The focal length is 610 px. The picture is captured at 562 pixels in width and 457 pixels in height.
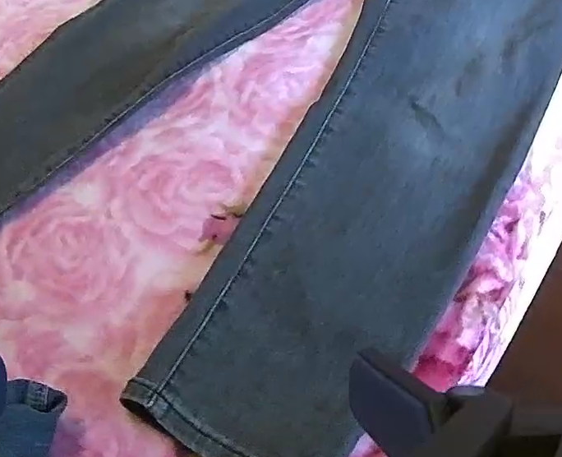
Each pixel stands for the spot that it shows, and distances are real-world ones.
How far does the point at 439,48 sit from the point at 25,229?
410mm

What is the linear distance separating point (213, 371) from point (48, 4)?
492 mm

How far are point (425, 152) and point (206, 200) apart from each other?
183 millimetres

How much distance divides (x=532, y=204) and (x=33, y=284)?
40.0 centimetres

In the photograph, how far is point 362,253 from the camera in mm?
445

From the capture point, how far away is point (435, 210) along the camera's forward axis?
0.463 metres

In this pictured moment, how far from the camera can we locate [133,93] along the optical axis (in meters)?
0.549

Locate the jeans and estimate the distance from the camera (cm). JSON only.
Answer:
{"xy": [356, 80], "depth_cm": 53.5}

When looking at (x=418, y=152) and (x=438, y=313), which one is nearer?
(x=438, y=313)

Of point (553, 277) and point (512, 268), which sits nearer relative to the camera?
point (512, 268)

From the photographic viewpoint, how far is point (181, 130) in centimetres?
52.9

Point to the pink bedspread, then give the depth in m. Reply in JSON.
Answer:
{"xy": [68, 6], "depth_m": 0.644}

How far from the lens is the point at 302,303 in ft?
1.384

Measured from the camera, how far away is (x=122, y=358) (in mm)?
407

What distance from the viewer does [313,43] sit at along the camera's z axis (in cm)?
58.2

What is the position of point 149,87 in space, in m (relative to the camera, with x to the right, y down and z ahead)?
(-0.119, -0.130, 0.550)

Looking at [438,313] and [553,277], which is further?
[553,277]

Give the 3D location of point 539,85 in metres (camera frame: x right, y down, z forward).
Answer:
(0.246, -0.129, 0.532)

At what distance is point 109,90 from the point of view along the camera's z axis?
0.557 m
